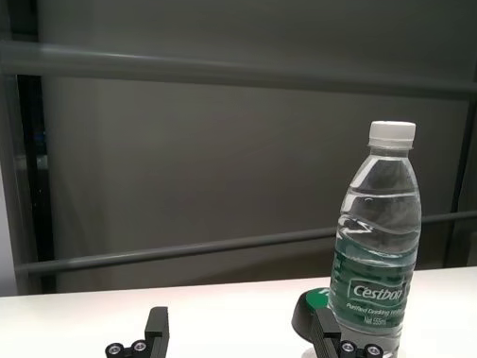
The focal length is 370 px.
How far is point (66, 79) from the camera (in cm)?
76.3
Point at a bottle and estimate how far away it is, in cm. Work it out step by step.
Position in the image: (381, 213)
Opposite edges: (335, 244), (415, 257)
Apparent span = sqrt((415 - 335)^2 + (257 - 244)^2) = 81 px
Physical span: about 6.1 cm
Depth = focal length * physical span / apparent span = 370 * 6.1 / 81 = 27.9 cm
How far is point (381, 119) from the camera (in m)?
1.075
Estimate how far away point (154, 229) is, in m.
0.919
